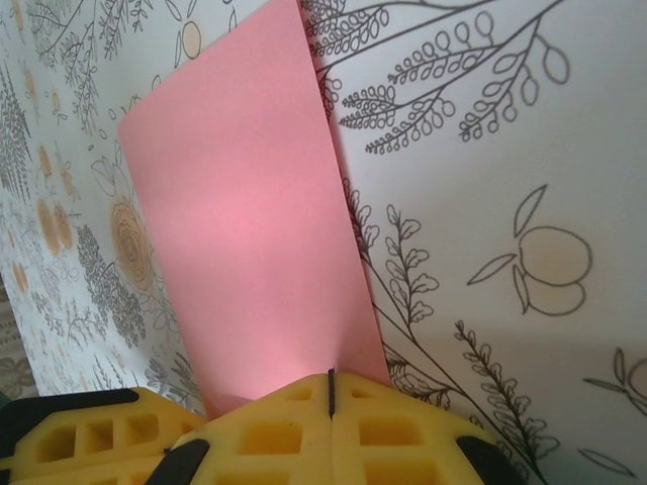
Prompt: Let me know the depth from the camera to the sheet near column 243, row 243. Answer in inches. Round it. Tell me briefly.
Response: Somewhere near 4 in.

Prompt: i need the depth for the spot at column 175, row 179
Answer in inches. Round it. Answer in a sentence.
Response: The spot at column 175, row 179 sits about 5 in away.

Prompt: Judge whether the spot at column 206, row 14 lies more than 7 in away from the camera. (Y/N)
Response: N.

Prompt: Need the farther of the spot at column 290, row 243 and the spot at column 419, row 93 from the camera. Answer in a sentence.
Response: The spot at column 290, row 243 is farther.

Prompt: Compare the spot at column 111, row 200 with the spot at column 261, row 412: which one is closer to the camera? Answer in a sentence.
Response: The spot at column 261, row 412 is nearer.

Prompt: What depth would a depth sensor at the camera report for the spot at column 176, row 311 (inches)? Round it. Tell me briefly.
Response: Estimated at 6 in.

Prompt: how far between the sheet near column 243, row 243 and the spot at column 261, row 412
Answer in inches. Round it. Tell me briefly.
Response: Straight line: 2 in.

